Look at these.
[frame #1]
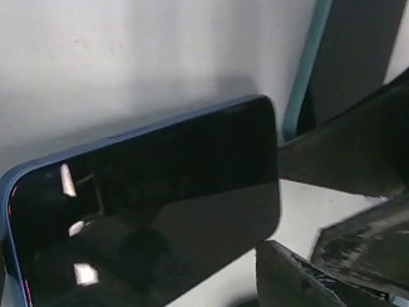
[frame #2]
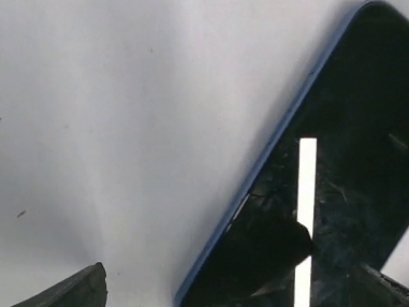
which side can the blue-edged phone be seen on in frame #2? right
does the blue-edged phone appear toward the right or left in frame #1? left
